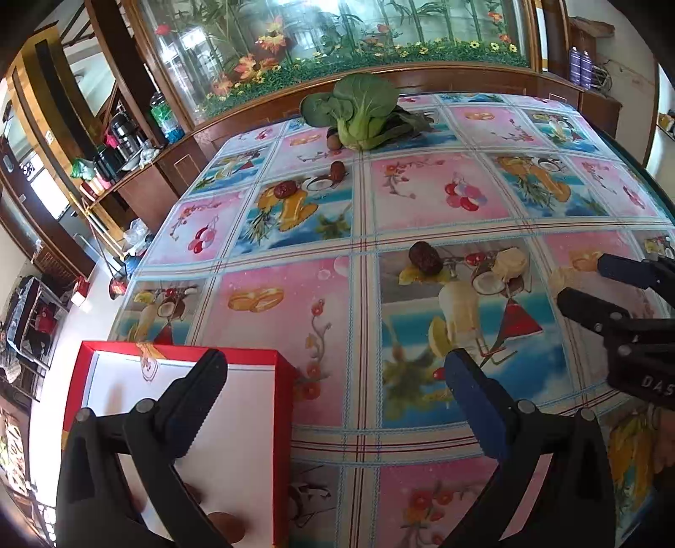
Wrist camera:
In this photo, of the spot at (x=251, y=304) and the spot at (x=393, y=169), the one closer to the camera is the spot at (x=251, y=304).
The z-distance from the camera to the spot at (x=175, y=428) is 6.0 centimetres.
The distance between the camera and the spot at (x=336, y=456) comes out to 12.2 centimetres.
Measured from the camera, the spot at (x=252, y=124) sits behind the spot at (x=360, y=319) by 86.3 centimetres.
